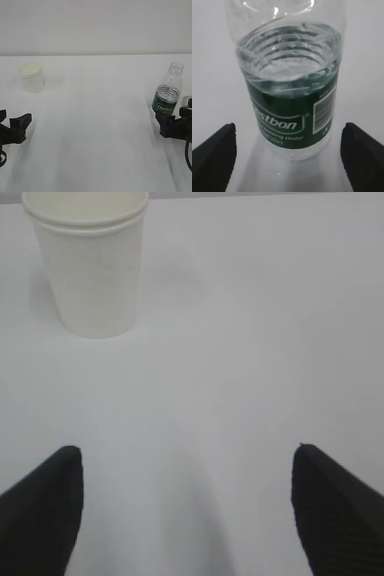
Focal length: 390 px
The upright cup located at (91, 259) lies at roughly 21.5 centimetres from the camera.
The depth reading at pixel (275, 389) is 24.3 centimetres.
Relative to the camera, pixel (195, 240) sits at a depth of 36.8 centimetres.
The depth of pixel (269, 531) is 18.1 centimetres.
